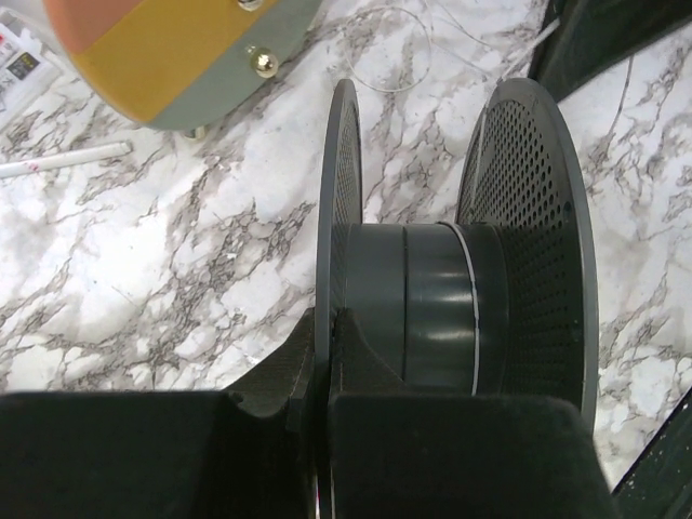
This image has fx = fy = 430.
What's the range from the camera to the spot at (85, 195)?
approximately 39.4 centimeters
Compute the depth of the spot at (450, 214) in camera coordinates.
approximately 40.6 centimeters
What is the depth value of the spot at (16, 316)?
approximately 37.7 centimeters
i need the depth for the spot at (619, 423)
approximately 38.6 centimeters
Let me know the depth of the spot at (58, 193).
approximately 39.3 centimeters
